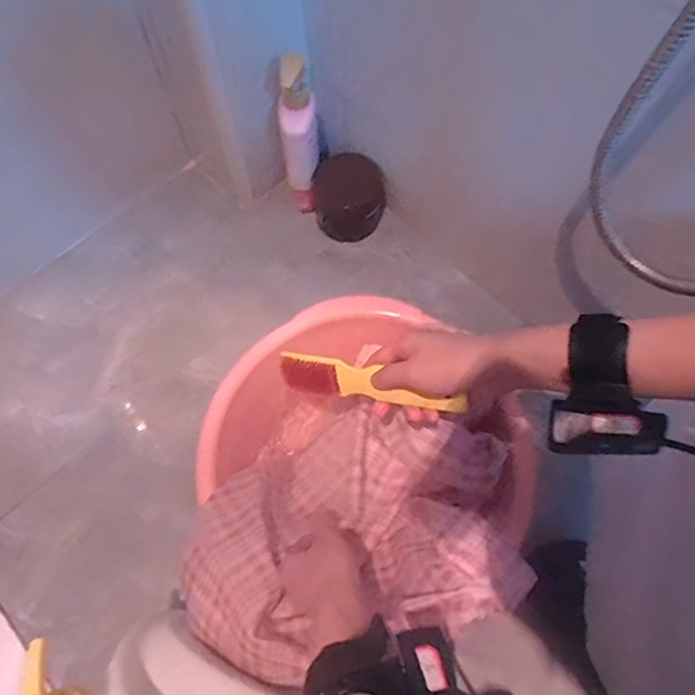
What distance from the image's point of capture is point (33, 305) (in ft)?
2.733

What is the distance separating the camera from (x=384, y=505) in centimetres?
59.1

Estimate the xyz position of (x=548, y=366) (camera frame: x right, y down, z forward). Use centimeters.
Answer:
(13.7, 1.3, 38.3)

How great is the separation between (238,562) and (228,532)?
3.4 centimetres

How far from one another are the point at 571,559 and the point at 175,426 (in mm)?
530

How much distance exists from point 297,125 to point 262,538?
528mm

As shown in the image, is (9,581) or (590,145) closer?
(590,145)

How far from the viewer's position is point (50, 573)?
685 mm

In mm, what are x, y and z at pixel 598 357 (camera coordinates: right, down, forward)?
(165, 7, 369)

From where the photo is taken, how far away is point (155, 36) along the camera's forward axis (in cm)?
73.5

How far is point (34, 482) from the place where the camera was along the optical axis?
0.734m

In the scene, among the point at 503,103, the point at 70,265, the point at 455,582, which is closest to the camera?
the point at 455,582

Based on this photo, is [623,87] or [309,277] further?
[309,277]

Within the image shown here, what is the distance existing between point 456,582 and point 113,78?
755 millimetres

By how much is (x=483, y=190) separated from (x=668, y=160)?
30.1 cm

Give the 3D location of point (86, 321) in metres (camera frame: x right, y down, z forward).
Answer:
(-0.386, -0.039, 0.832)

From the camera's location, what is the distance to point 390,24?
66.1cm

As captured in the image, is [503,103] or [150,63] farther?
[150,63]

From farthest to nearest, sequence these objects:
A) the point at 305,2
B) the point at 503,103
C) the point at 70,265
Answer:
1. the point at 70,265
2. the point at 305,2
3. the point at 503,103

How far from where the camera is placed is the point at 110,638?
65.3 centimetres

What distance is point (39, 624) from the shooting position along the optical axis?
2.178 ft

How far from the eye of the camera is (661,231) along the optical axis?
49.1 cm

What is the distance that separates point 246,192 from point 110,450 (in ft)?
1.425
